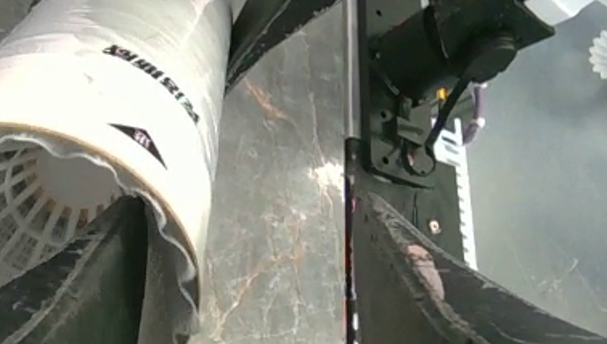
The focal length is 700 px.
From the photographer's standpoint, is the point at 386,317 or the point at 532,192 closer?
the point at 386,317

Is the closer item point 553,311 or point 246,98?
point 246,98

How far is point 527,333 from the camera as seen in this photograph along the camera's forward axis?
79mm

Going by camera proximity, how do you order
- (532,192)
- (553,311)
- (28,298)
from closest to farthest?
(28,298), (553,311), (532,192)

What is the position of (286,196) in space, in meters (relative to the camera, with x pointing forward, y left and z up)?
(0.477, 0.012, -0.016)

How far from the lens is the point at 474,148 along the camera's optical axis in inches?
24.62

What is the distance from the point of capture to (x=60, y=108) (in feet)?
0.399

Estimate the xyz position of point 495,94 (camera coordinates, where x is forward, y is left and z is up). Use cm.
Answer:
(67.5, -18.3, 7.6)

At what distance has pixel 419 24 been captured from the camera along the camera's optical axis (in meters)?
0.535

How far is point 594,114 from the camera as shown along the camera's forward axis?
0.783m

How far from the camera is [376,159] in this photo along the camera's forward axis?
532 millimetres

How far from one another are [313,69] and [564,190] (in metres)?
0.304

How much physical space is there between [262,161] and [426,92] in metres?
0.160

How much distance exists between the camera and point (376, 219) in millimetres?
124

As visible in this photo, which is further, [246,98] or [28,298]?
[246,98]

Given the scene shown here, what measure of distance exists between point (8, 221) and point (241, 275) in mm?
278

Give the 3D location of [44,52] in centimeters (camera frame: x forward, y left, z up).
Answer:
(14.1, 5.5, 2.5)

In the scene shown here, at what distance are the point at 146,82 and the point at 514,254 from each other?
0.514m

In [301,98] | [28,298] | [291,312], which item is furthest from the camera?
[301,98]

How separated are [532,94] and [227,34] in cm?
54.3

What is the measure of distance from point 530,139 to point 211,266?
391 mm

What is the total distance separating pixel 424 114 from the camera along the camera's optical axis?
22.76 inches

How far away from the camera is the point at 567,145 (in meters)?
0.726
